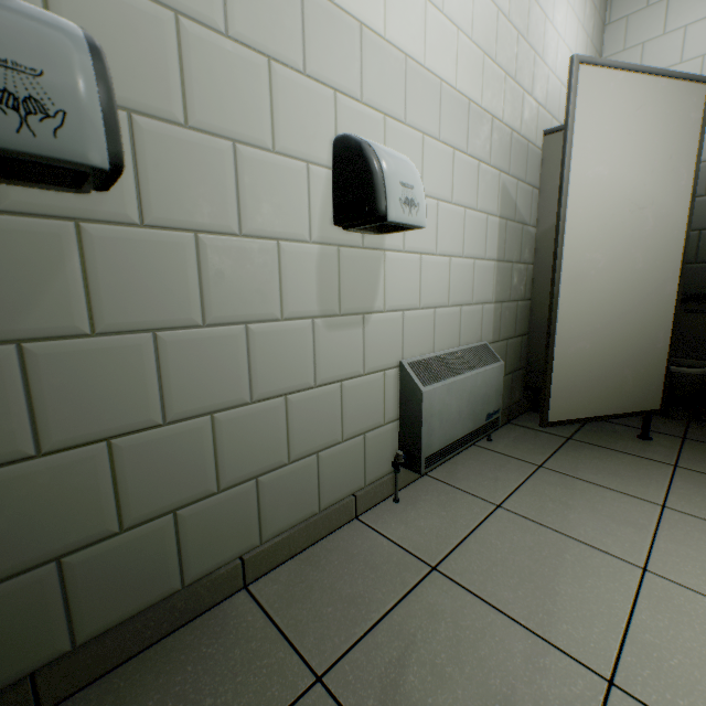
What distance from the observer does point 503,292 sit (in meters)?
2.25

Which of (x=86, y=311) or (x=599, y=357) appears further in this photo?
(x=599, y=357)

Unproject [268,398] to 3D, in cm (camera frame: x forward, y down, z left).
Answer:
(114, 15, 27)

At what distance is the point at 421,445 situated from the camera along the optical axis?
153cm

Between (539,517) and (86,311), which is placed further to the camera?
(539,517)

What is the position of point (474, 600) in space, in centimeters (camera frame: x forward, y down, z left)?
(108, 76, -37)

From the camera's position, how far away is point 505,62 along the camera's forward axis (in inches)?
75.8

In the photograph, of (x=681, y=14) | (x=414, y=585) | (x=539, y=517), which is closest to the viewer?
(x=414, y=585)

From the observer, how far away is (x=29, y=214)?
27.9 inches

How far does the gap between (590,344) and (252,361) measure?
177 cm

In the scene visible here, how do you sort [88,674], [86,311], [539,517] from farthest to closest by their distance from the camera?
[539,517]
[88,674]
[86,311]

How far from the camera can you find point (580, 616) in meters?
1.03

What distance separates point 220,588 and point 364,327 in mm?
997

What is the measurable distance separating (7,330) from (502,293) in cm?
227

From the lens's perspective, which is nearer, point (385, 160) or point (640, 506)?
point (385, 160)

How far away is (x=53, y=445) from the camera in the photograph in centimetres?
78

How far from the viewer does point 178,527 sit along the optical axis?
3.25 feet

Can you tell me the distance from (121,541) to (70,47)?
3.39ft

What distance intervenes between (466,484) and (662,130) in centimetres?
201

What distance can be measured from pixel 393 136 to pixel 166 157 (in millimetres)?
898

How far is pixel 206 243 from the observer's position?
0.95 meters

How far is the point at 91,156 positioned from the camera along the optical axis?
58cm

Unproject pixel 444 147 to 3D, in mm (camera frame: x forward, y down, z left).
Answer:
(1632, -951, -421)
